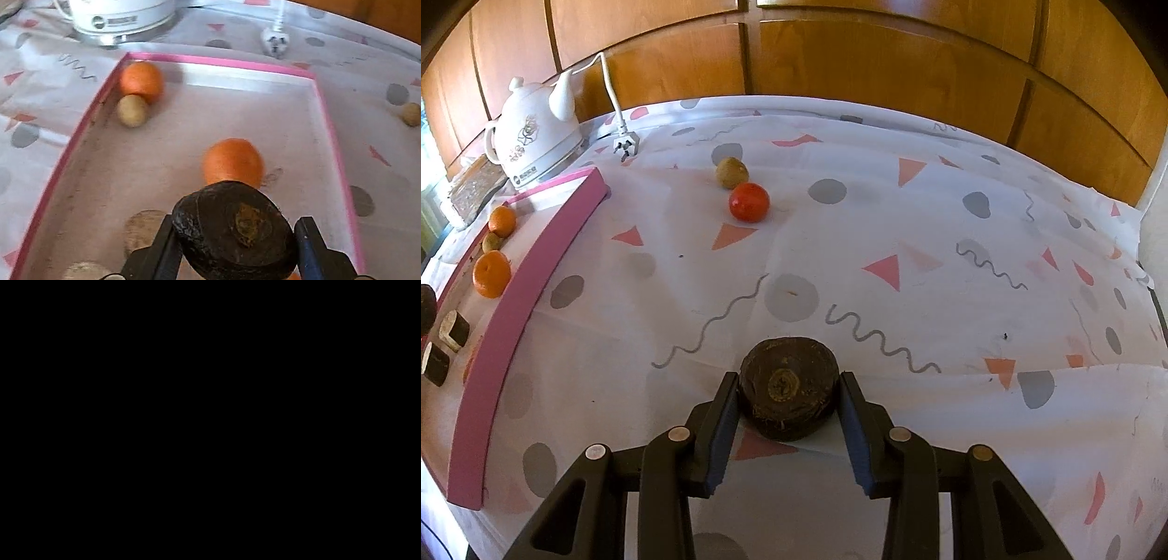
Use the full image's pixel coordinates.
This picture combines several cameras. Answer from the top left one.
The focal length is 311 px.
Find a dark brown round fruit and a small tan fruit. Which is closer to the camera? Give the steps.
Dark brown round fruit: pixel (235, 237), depth ≈ 10.0 cm
Small tan fruit: pixel (133, 110), depth ≈ 23.1 cm
Compare the depths: 10.0 < 23.1
Answer: dark brown round fruit
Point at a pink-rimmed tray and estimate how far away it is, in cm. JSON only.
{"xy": [334, 143], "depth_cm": 22.2}
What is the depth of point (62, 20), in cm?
38.1
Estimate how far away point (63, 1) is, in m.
0.400
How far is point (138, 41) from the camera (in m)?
0.358
